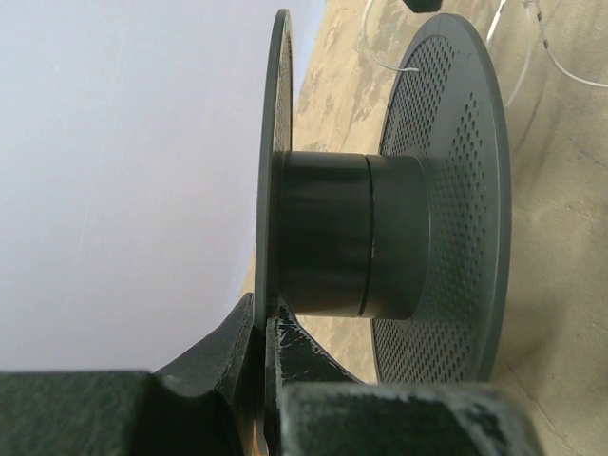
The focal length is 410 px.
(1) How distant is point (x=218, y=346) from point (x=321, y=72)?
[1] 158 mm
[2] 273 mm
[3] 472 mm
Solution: 3
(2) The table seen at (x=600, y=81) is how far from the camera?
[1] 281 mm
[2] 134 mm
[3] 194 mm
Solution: 3
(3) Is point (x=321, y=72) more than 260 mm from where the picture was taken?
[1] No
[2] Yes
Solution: 2
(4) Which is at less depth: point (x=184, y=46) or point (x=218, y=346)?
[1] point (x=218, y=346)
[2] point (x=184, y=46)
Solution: 1
